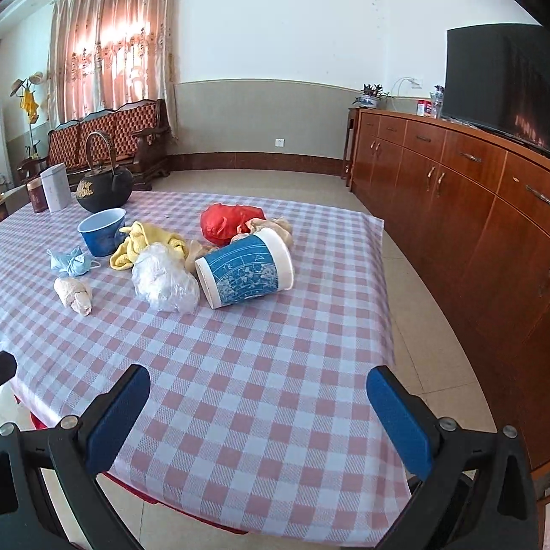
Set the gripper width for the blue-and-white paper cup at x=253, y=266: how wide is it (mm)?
60 millimeters wide.
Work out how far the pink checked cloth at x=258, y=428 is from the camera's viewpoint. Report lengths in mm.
Around 172 millimeters.
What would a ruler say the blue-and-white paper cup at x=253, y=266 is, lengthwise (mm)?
It measures roughly 90 millimeters.
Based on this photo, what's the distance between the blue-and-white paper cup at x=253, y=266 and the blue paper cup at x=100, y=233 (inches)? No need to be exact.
Somewhere around 10 inches.
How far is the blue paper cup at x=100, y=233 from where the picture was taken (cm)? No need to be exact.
Approximately 33 centimeters.
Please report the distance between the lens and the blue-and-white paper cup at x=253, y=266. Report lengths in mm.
Looks like 245 millimeters.
